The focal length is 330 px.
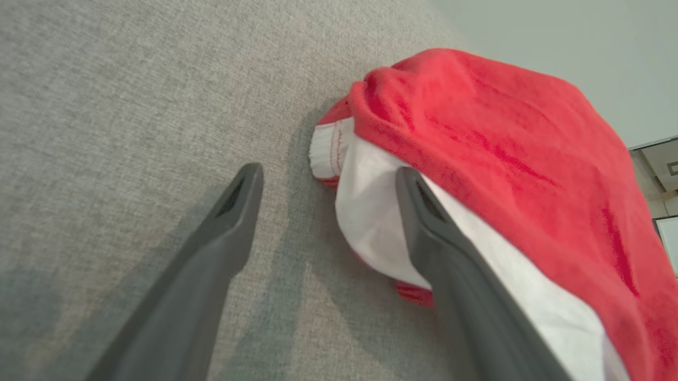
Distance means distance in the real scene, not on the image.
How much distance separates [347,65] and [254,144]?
7.6cm

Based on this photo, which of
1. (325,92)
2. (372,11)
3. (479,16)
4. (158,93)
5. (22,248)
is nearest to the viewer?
(22,248)

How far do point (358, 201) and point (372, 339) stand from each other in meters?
0.066

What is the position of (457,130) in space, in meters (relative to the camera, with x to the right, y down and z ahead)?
(0.045, -0.023, 0.127)

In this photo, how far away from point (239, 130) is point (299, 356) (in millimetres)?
82

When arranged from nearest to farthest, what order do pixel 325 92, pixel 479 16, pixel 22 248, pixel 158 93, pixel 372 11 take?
pixel 22 248
pixel 158 93
pixel 325 92
pixel 372 11
pixel 479 16

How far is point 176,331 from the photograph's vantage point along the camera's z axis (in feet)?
0.200

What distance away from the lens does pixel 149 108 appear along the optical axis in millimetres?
97

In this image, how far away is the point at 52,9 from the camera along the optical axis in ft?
0.271

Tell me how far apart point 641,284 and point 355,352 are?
0.126 meters

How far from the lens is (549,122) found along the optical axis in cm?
14.2

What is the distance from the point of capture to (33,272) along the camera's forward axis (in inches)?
2.89

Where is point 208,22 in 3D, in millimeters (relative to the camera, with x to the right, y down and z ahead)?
(-50, -64, 116)

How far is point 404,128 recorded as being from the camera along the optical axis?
108 mm

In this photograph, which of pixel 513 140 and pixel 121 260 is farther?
pixel 513 140

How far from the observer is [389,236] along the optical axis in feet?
0.352

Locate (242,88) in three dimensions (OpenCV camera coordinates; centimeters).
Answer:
(-3.7, -3.9, 12.1)

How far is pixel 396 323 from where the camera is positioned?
151 mm

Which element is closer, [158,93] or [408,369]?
[158,93]

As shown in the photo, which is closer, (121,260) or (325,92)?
(121,260)

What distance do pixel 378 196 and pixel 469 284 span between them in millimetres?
42

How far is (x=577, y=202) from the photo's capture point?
135mm
